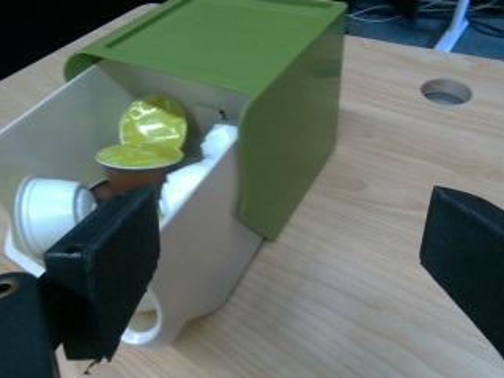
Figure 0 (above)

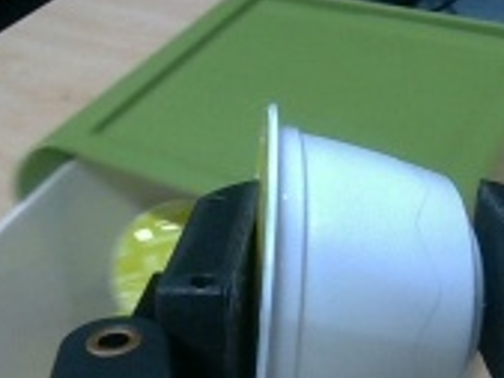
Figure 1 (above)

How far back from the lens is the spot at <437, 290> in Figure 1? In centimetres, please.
8.2 centimetres
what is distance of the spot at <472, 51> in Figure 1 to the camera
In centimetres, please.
22.9 centimetres
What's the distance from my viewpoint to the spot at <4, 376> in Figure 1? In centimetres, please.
23.0 centimetres
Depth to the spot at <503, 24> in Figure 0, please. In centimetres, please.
153.9 centimetres
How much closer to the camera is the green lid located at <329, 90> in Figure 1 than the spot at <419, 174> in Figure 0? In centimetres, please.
6.3 centimetres
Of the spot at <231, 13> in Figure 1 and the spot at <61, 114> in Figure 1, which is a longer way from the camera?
the spot at <61, 114> in Figure 1
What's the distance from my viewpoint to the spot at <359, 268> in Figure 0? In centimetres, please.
23.9 centimetres
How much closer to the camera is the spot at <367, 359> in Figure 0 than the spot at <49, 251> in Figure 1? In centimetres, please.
3.6 centimetres
